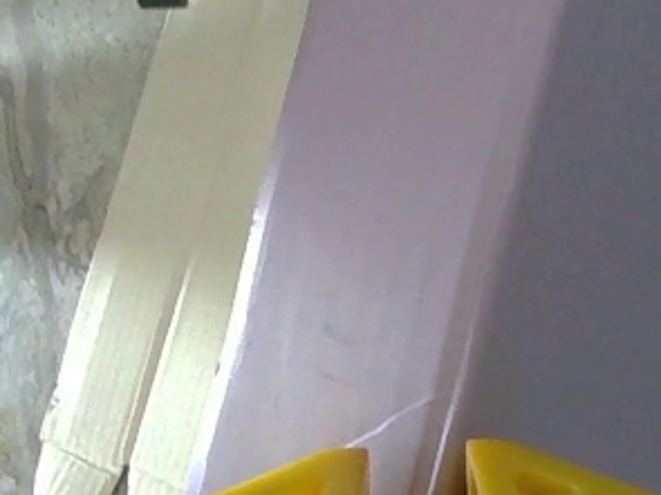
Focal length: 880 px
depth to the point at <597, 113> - 0.108 metres.
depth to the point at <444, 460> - 0.092 metres.
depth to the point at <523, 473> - 0.084 metres.
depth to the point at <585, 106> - 0.105 metres.
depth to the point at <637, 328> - 0.133 metres.
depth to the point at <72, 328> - 0.330 metres.
